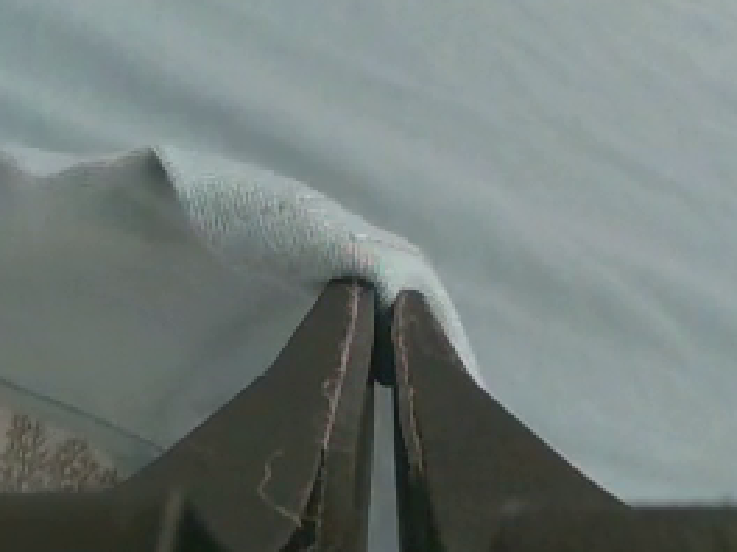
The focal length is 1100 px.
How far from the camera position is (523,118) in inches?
18.43

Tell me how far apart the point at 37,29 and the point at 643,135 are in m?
0.271

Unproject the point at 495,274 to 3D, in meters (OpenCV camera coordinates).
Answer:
(0.051, -0.001, 0.437)

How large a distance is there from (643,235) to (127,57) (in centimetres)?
23.4

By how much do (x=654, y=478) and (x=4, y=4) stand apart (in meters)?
0.305

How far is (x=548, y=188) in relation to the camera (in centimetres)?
46.3

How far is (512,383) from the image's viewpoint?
0.425m

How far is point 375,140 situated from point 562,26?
0.127 meters

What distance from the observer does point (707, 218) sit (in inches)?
19.76

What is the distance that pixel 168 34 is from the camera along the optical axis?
1.317 feet

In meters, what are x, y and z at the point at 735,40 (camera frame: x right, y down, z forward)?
(0.189, -0.121, 0.551)

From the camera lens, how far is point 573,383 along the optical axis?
43.8 cm

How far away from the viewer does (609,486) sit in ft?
1.416

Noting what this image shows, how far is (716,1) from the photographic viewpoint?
555 mm

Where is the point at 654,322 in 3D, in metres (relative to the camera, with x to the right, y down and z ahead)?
(0.122, 0.019, 0.468)

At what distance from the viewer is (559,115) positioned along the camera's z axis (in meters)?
0.479

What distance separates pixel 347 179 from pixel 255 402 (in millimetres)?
321
